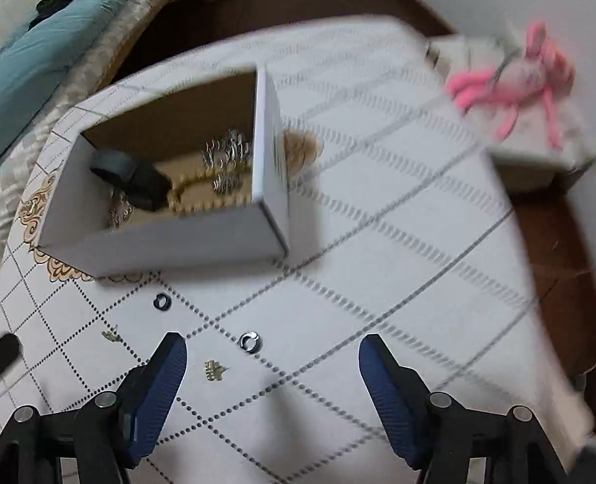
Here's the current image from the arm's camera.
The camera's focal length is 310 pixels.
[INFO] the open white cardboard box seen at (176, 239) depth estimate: 16.7 centimeters
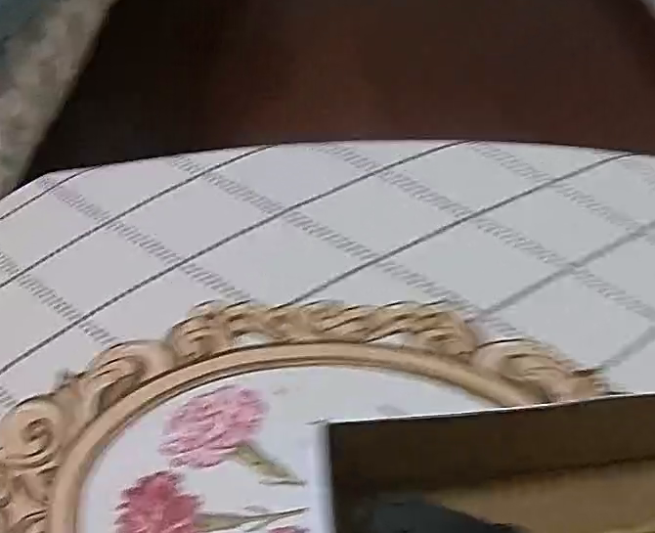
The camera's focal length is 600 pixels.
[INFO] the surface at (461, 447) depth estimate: 20.7 centimeters
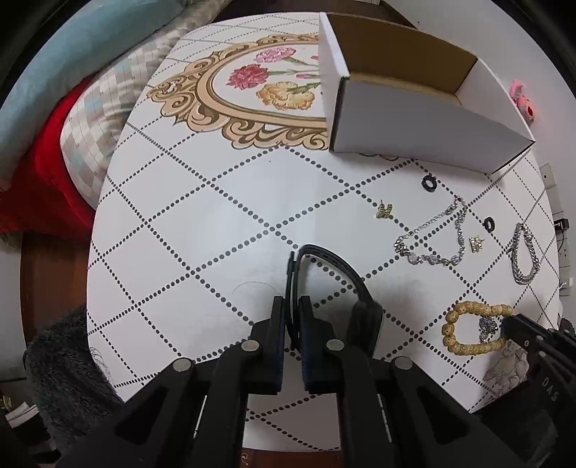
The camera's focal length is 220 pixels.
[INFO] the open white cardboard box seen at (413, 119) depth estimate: 10.8 centimeters
